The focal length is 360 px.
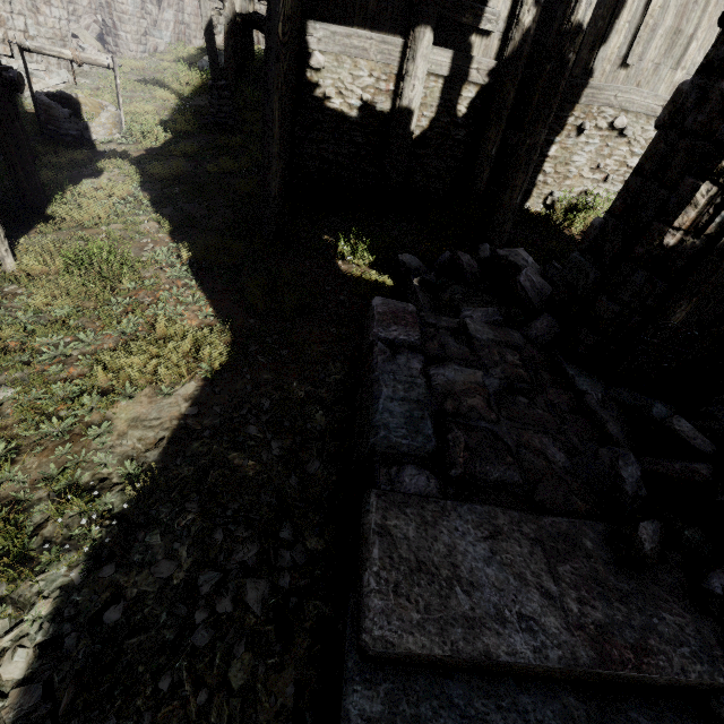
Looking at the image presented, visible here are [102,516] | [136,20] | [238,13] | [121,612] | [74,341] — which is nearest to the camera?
[121,612]

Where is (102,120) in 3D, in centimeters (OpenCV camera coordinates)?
(-741, -689, 1033)

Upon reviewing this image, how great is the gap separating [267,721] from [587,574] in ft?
7.42

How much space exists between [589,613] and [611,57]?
35.6 feet

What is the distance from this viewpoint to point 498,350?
13.7ft

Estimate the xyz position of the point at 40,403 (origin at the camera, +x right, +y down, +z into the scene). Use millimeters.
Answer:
(-3449, 442, 3879)

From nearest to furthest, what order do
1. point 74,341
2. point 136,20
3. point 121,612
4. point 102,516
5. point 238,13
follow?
point 121,612, point 102,516, point 74,341, point 238,13, point 136,20

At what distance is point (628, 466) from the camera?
2.75 metres

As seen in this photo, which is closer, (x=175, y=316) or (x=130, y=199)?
(x=175, y=316)

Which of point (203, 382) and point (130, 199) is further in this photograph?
point (130, 199)

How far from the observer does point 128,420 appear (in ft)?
12.7

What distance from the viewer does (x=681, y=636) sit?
204 centimetres

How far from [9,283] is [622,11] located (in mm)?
12339

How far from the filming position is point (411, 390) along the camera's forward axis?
10.2ft

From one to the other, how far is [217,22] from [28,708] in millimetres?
33150

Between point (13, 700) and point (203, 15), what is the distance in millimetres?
14734

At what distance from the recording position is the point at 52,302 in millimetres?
5062

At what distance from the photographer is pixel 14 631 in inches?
98.3

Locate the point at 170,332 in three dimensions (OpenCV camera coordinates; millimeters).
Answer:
(-2499, -391, 4719)

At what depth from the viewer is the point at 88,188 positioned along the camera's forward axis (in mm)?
8375

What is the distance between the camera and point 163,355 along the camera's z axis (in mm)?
4461

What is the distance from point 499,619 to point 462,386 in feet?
6.35

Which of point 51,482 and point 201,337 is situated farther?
point 201,337
